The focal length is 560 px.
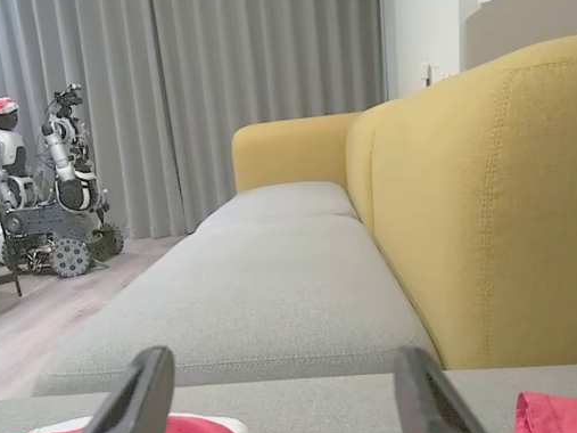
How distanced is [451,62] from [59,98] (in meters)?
2.054

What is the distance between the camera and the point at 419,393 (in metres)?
0.096

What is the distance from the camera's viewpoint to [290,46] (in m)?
3.822

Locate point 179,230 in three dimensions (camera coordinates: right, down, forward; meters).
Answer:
(-0.771, 0.105, 3.999)

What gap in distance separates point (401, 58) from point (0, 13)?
2636 mm

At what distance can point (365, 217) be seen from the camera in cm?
182.2

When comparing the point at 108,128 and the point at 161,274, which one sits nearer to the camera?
the point at 161,274

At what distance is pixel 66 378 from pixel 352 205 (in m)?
1.543

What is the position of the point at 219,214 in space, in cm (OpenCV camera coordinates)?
(-25.9, -0.3, 213.2)

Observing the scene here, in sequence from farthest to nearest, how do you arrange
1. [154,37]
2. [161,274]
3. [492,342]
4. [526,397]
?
[154,37]
[161,274]
[492,342]
[526,397]

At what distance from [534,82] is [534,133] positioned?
5.6cm

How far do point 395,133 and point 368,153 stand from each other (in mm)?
560

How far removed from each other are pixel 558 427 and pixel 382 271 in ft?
2.404

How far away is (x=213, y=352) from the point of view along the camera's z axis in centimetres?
72.8

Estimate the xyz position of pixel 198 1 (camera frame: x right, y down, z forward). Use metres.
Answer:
(-0.570, -1.333, 3.817)

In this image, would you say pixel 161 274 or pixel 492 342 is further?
pixel 161 274

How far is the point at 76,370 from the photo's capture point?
2.398ft

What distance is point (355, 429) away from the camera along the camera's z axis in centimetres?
41.3

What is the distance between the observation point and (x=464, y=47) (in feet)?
6.315

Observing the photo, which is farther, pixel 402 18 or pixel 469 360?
pixel 402 18

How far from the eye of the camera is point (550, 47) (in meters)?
0.658

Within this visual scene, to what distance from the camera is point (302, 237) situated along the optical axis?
4.498ft

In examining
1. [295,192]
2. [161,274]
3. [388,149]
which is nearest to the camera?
[161,274]
